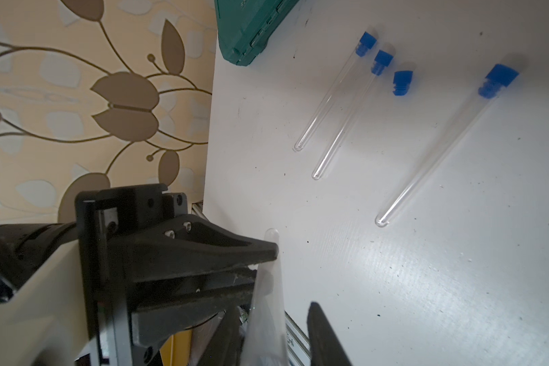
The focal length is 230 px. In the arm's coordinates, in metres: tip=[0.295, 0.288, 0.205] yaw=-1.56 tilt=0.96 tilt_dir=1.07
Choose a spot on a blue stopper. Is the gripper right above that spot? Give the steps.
Blue stopper: pixel (401, 76)
Spot straight below the gripper: (281, 312)
Offset right in the image ≈ -0.026 m (measured parallel to the ground, though from here the point appears right of the landing spot)
Offset up in the image ≈ 0.147 m
Image right, in the arm's axes = (cos(yaw), sin(yaw)) = (cos(-1.56), sin(-1.56)) = (0.011, -1.000)
Image up, in the arm's axes = (-sin(yaw), cos(yaw)) = (1.000, 0.011)
Move = offset right · image right + offset up · image up = -0.026 · (0.011, -1.000) + 0.147 · (1.000, 0.011) = (0.147, 0.028) m
New position = tip + move = (0.295, 0.288) + (0.147, 0.028) = (0.442, 0.316) m
Distance to move = √(0.147² + 0.028²) = 0.150 m
Lined up (within 0.02 m)? 0.150 ≥ 0.02, so no
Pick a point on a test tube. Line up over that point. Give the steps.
Test tube: pixel (501, 76)
Spot straight below the gripper: (281, 312)
Offset right in the image ≈ 0.044 m
Offset up in the image ≈ 0.127 m
Image right, in the arm's axes = (cos(yaw), sin(yaw)) = (cos(-1.56), sin(-1.56)) = (0.011, -1.000)
Image up, in the arm's axes = (-sin(yaw), cos(yaw)) = (1.000, 0.011)
Move = offset right · image right + offset up · image up = 0.044 · (0.011, -1.000) + 0.127 · (1.000, 0.011) = (0.127, -0.043) m
New position = tip + move = (0.295, 0.288) + (0.127, -0.043) = (0.422, 0.245) m
Distance to move = √(0.127² + (-0.043)²) = 0.134 m
Lined up to begin with (within 0.02 m)? 0.134 ≥ 0.02, so no
